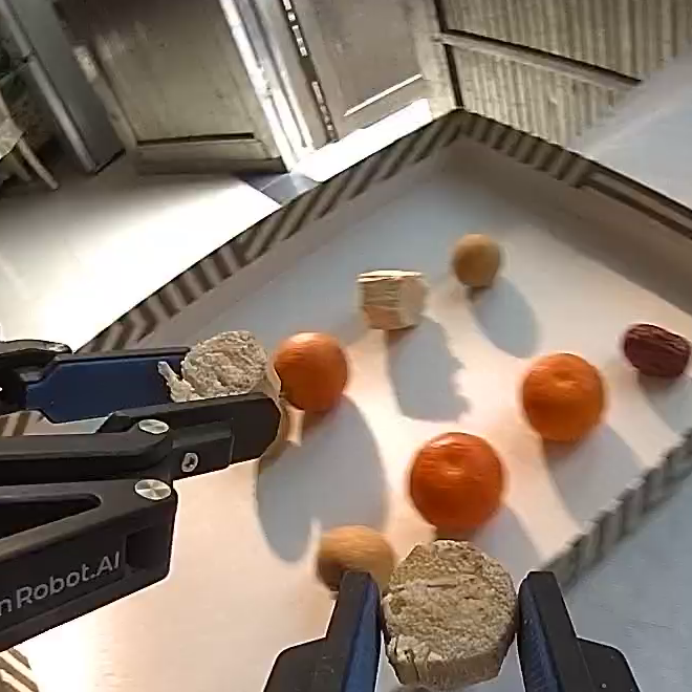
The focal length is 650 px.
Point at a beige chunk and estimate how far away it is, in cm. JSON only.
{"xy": [451, 601], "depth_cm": 11.4}
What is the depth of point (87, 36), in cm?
169.7
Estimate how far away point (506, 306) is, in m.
0.282
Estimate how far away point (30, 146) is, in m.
2.302
